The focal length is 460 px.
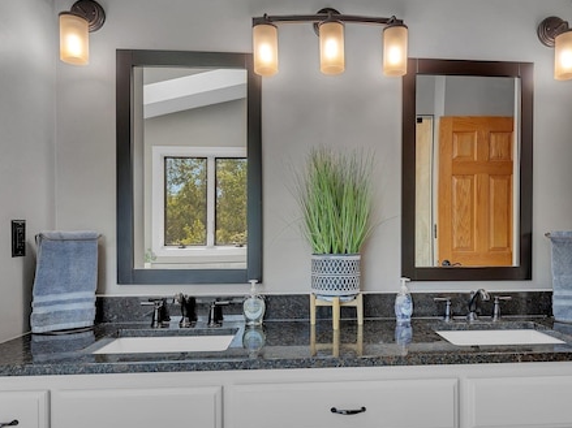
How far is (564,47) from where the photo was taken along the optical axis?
1.81 m

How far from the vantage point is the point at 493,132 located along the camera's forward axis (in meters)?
1.92

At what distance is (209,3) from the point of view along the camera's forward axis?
1.96 m

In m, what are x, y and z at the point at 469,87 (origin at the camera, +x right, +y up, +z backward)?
(0.78, 0.54, -1.94)

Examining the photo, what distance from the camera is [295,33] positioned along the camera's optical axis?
194 centimetres

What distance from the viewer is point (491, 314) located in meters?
1.86

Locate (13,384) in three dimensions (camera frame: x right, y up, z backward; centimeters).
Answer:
(-73, -46, -130)

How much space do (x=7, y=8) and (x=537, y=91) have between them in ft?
6.69

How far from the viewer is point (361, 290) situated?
1.90 meters

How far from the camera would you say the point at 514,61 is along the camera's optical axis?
1934mm

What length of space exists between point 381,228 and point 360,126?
1.41 feet

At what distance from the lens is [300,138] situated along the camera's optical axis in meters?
1.93

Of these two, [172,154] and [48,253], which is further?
[172,154]

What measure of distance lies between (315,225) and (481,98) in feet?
2.97

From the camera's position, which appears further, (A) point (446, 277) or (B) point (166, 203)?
(B) point (166, 203)

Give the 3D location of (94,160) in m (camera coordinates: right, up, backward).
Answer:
(-0.76, 0.21, -1.94)

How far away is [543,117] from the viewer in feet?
6.31

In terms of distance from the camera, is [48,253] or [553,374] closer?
[553,374]

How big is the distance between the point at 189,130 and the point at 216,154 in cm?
19

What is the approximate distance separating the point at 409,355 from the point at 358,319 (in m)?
0.48

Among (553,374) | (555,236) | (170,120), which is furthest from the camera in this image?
(170,120)

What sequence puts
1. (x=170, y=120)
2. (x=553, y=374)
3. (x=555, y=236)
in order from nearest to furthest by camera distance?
(x=553, y=374) → (x=555, y=236) → (x=170, y=120)

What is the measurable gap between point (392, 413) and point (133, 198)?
1.30 metres
